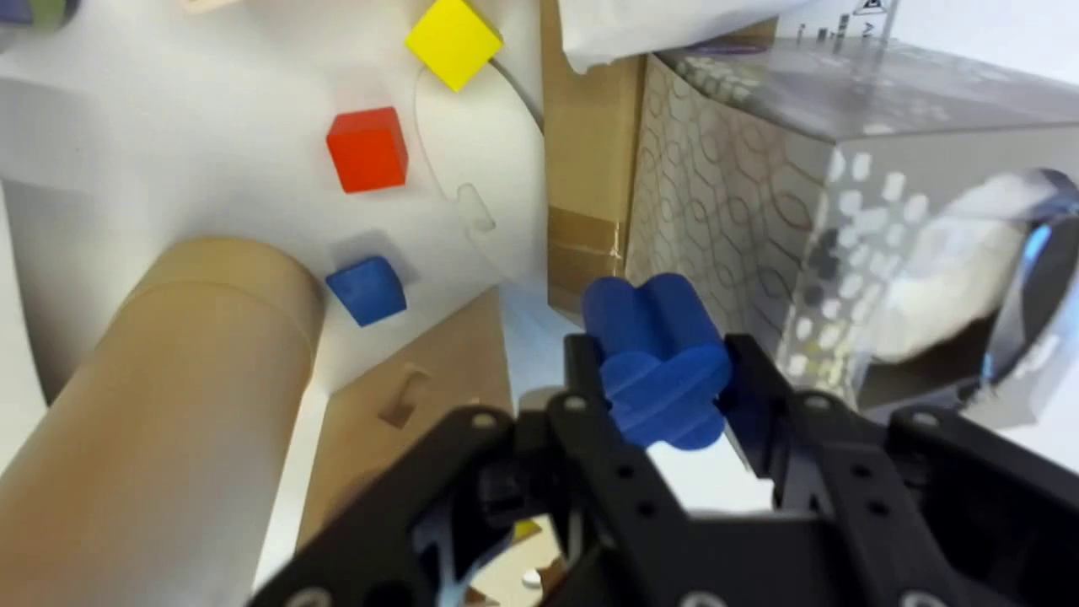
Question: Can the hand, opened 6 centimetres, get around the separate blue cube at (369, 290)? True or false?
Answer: true

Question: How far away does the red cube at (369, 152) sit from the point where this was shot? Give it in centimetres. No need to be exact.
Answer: Somewhere near 28 centimetres.

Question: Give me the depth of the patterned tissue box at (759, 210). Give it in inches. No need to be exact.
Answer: I'd say 7 inches.

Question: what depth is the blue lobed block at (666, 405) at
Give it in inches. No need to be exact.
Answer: It's roughly 6 inches from the lens.

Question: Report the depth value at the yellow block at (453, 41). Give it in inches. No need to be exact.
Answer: Its depth is about 10 inches.

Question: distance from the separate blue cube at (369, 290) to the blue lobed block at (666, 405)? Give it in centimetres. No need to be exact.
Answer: Best guess: 22 centimetres.

